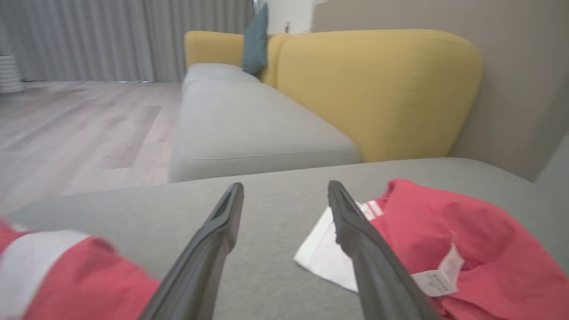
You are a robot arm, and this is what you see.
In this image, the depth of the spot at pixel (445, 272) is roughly 0.17 m.
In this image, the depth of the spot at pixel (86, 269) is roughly 0.15 m.
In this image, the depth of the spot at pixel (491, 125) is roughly 0.64 m.
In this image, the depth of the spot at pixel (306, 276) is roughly 0.22 m.
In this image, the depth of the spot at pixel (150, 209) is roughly 0.30 m.
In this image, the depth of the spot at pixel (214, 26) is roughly 3.06 m.
